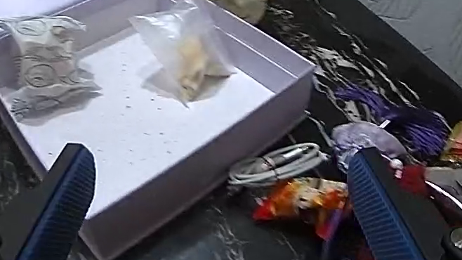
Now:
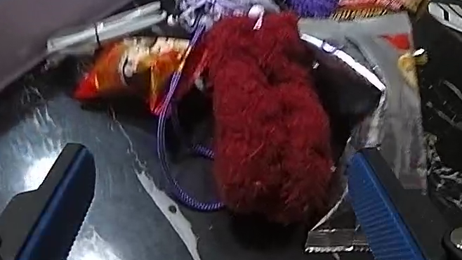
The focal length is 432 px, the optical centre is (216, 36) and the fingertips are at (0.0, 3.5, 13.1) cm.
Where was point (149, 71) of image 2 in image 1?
[319, 207]
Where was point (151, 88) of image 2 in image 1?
[318, 219]
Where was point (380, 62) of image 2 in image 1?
out of view
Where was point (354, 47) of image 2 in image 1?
out of view
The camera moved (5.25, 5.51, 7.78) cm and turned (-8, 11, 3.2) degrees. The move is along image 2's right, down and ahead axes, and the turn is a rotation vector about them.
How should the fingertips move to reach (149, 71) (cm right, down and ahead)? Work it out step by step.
Same point in image 1: (319, 207)
Lens distortion: too large to triangulate
Estimated depth ≈ 20.8 cm
Right of the camera = (x - centre x) · depth / focal length = (149 - 216) · 20.8 / 432 = -3.2 cm
Down from the camera = (y - centre y) · depth / focal length = (71 - 36) · 20.8 / 432 = 1.7 cm
Offset = (right, down, depth) - fingertips = (-3.2, 1.7, 20.8) - (0.0, 3.5, 13.1) = (-3.2, -1.8, 7.7) cm
Would the fingertips close on that exact spot? no
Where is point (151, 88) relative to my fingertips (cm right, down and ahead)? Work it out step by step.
Same point in image 1: (318, 219)
Lens distortion: too large to triangulate
Estimated depth ≈ 21.2 cm
Right of the camera = (x - centre x) · depth / focal length = (151 - 216) · 21.2 / 432 = -3.2 cm
Down from the camera = (y - centre y) · depth / focal length = (88 - 36) · 21.2 / 432 = 2.6 cm
Offset = (right, down, depth) - fingertips = (-3.2, 2.6, 21.2) - (0.0, 3.5, 13.1) = (-3.2, -0.9, 8.1) cm
Would the fingertips close on that exact spot? no
